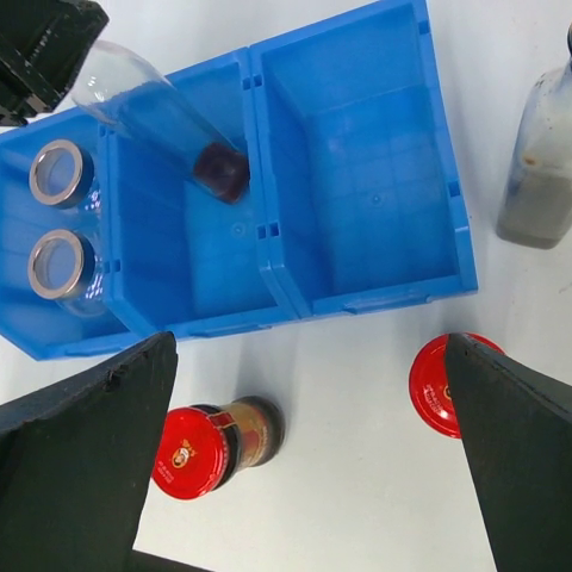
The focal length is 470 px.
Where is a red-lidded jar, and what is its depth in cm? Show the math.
Position in the image: (210, 441)
Edges: (211, 405), (224, 483)
Apparent span = sqrt((224 - 211)**2 + (483 - 405)**2) = 79 px
True span ~ 5.7 cm
Depth = focal length * true span / apparent span = 470 * 5.7 / 79 = 33.9 cm
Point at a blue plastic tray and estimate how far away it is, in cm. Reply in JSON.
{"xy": [350, 225], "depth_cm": 46.5}
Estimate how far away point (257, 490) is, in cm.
45.8
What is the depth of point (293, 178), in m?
0.429
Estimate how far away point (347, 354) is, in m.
0.450
